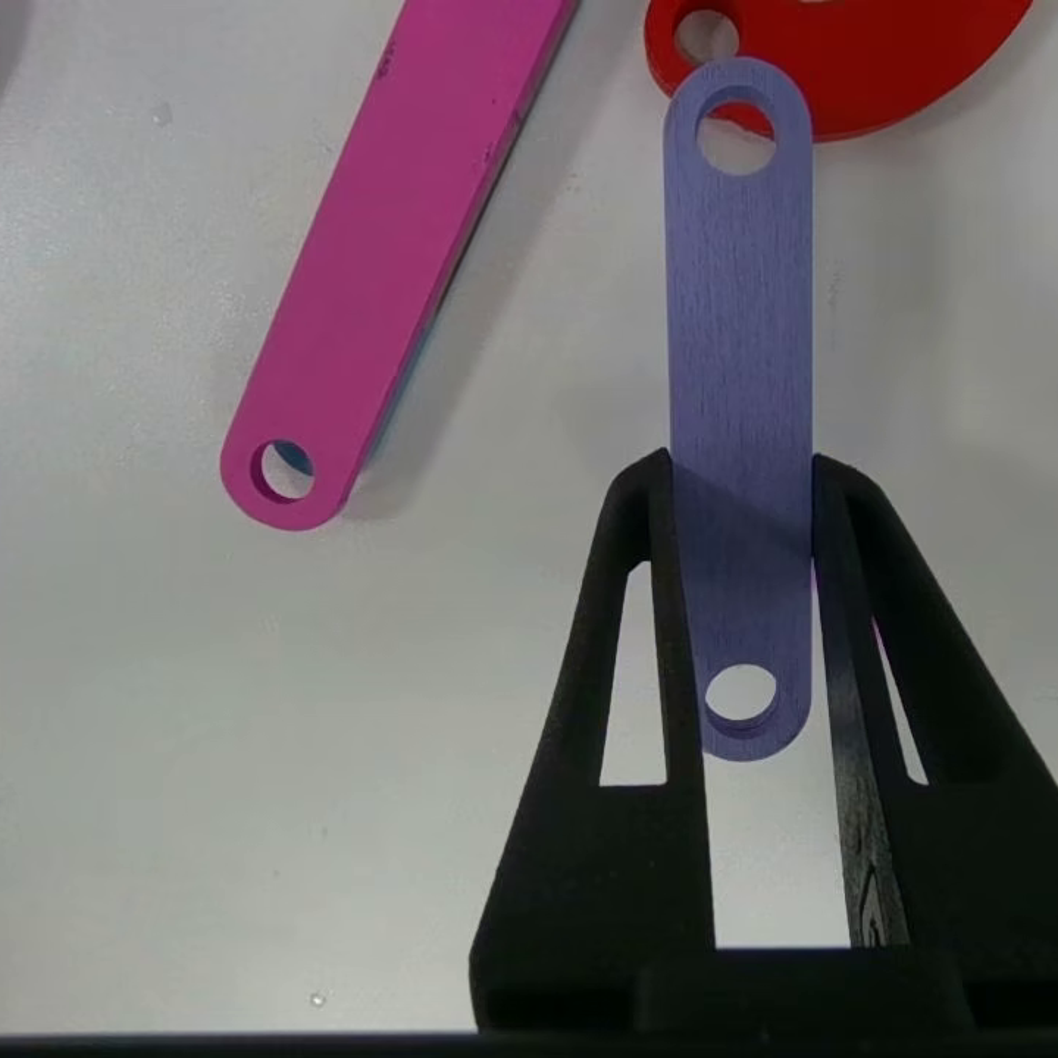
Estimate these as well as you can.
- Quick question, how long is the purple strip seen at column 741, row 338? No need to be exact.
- 9 centimeters
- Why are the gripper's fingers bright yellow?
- The gripper's fingers are not yellow; they are black.
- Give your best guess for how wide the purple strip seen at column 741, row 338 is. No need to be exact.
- 2 centimeters
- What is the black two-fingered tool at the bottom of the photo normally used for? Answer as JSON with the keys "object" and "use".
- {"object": "gripper", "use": "grasping and holding objects"}
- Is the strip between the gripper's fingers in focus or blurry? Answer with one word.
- Focused
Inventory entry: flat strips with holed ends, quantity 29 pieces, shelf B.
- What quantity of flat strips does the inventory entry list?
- The entry lists 29 pieces.
